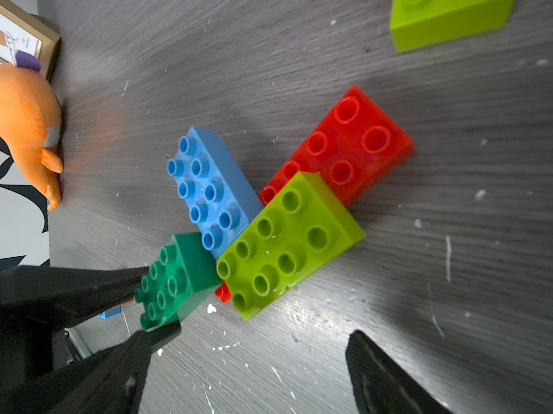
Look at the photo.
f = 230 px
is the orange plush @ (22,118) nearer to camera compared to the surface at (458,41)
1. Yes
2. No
2. No
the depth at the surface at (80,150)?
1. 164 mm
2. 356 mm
2. 356 mm
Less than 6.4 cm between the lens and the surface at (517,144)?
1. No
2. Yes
1. No
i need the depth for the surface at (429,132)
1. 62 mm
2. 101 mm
2. 101 mm
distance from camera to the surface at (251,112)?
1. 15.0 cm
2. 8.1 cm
1. 15.0 cm
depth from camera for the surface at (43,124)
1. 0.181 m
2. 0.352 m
2. 0.352 m
